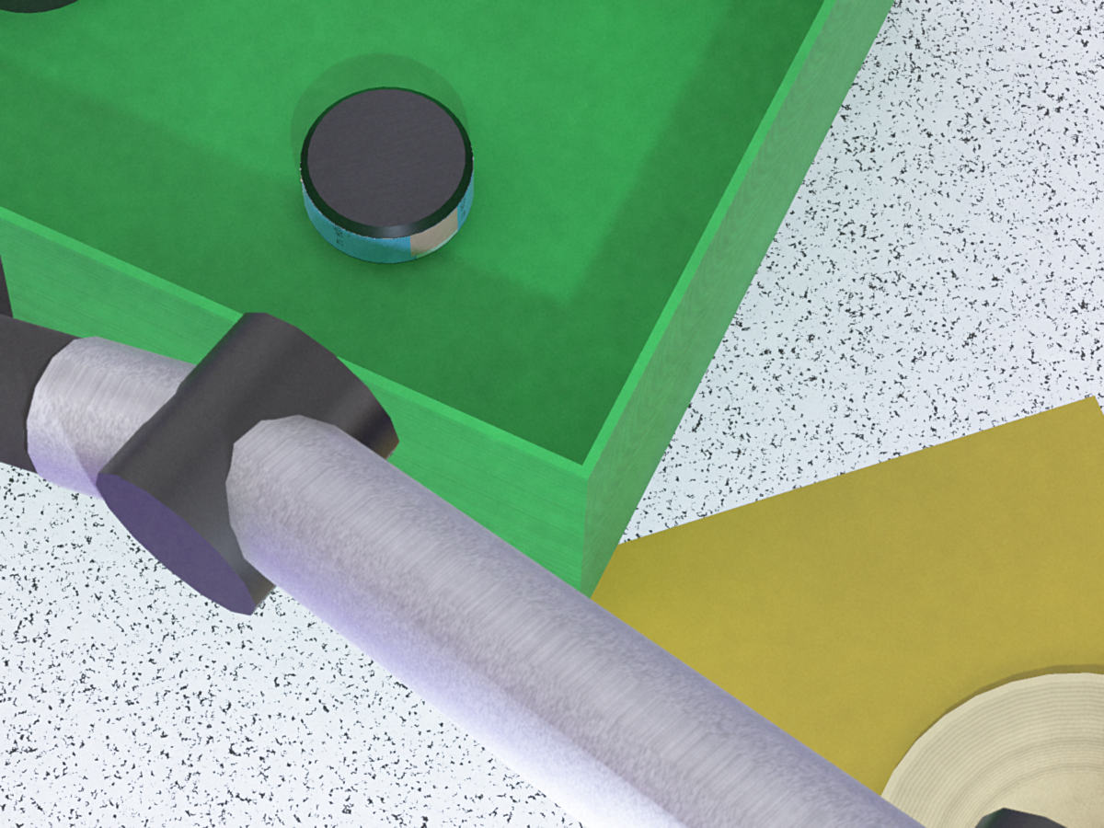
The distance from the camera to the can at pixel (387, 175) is 145 cm.
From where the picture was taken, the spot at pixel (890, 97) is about 151 cm away.
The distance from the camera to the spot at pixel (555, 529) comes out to 130 cm.
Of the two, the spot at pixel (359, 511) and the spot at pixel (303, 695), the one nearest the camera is the spot at pixel (359, 511).
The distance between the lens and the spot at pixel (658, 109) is 151 cm.
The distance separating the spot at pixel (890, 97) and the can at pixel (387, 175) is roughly 26 cm.
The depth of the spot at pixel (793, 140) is 140 cm.
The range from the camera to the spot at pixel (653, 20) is 153 cm.
